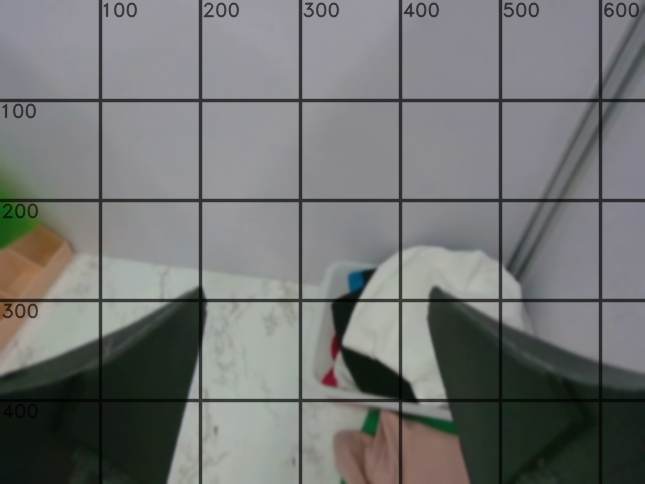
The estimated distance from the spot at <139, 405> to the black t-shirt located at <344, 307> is 56 cm.
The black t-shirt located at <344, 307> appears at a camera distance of 65 cm.
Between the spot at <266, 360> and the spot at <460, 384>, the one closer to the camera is the spot at <460, 384>.
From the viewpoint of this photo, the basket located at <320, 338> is 60 cm away.
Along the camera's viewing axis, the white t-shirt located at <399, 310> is 58 cm out.
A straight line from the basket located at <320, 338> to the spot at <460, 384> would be 50 cm long.
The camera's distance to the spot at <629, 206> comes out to 43 cm.
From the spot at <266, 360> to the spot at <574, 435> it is 64 cm.
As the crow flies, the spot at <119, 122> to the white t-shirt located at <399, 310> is 50 cm.
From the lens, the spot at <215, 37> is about 46 cm away.
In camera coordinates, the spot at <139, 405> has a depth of 9 cm.
